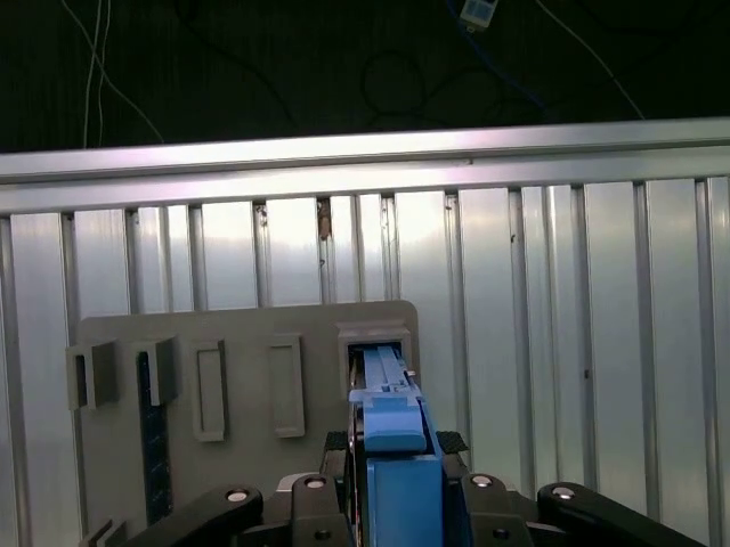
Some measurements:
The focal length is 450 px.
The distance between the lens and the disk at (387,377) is 173 millimetres.
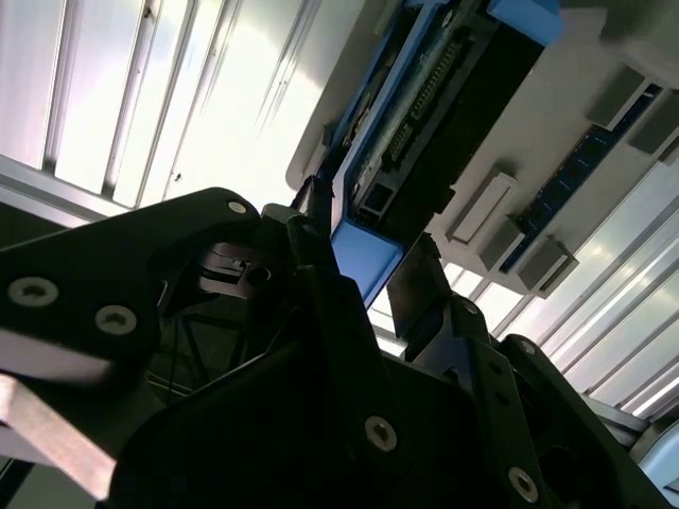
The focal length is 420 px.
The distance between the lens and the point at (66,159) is 278 millimetres.
